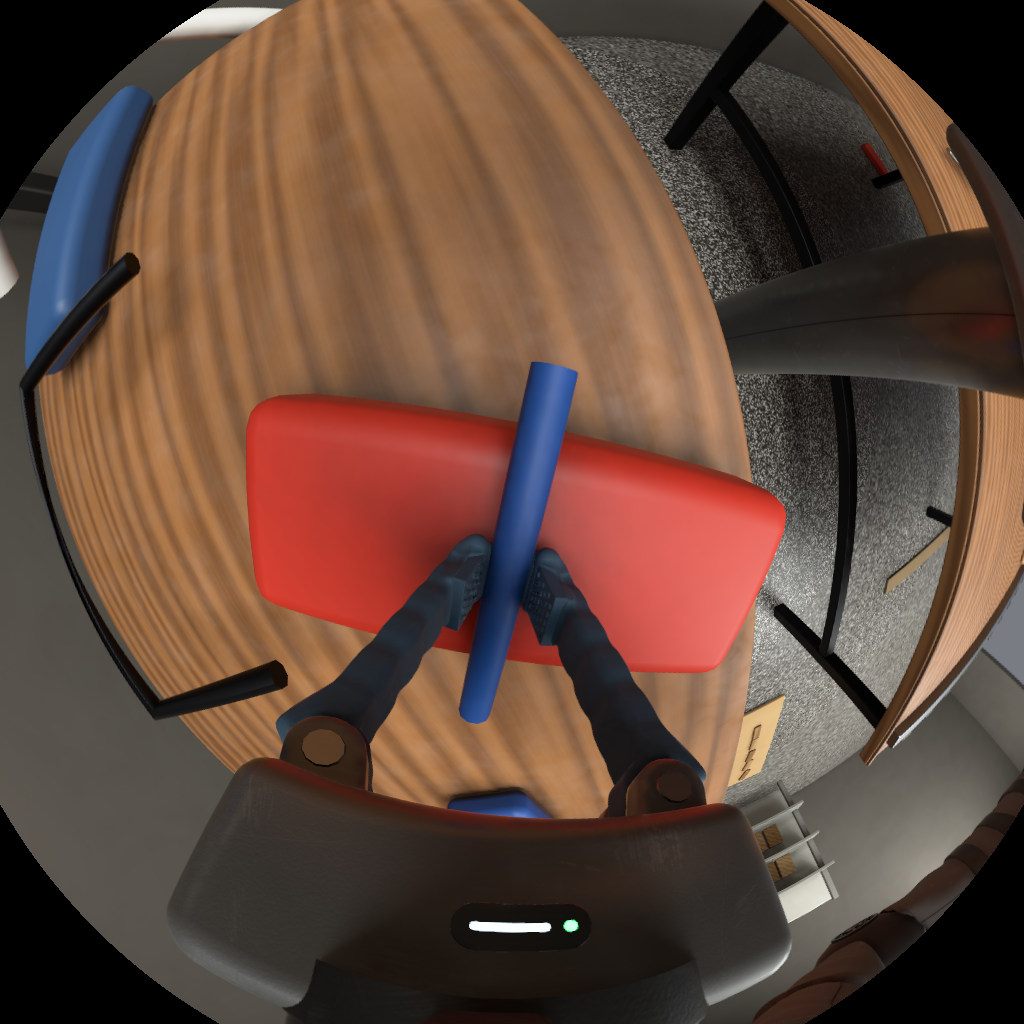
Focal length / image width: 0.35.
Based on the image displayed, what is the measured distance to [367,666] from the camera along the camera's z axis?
8.2cm

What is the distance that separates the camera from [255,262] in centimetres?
18.5

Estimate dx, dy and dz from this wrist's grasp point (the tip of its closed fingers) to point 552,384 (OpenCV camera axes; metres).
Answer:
(0.018, -0.078, -0.044)

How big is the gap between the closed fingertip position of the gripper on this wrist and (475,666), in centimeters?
5.6

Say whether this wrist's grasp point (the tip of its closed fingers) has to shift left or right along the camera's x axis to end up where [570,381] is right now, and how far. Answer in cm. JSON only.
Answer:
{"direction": "right", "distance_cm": 2.6}

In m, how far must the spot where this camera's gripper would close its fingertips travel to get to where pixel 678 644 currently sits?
0.121

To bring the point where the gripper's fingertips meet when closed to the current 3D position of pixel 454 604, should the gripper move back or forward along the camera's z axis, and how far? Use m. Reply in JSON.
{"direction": "back", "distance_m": 0.038}

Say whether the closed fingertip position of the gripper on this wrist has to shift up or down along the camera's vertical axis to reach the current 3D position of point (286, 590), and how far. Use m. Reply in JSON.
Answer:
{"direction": "down", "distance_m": 0.019}

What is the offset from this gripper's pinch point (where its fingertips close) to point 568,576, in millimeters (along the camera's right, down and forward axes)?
(28, 0, -17)

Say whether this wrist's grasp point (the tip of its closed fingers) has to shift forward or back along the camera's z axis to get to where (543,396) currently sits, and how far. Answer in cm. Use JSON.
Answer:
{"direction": "back", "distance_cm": 4.2}

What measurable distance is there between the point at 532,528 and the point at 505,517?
0.49 inches

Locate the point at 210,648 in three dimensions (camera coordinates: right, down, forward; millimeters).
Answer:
(-381, 173, 312)

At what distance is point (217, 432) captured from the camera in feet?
0.755

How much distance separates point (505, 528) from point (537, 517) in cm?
1.4

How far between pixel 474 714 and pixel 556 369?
0.620 feet

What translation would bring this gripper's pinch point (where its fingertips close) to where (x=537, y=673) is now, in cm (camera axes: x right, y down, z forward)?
(2.6, 11.8, 12.6)

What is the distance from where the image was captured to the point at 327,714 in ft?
0.210

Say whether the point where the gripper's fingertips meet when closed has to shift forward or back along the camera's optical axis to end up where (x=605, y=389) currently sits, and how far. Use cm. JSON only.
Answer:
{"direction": "forward", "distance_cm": 5.0}

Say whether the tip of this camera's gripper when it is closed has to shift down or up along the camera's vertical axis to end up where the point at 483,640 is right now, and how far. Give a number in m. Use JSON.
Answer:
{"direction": "down", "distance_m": 0.035}

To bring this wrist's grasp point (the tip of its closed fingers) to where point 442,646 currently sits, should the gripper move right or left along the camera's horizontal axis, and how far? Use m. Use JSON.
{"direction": "left", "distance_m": 0.038}
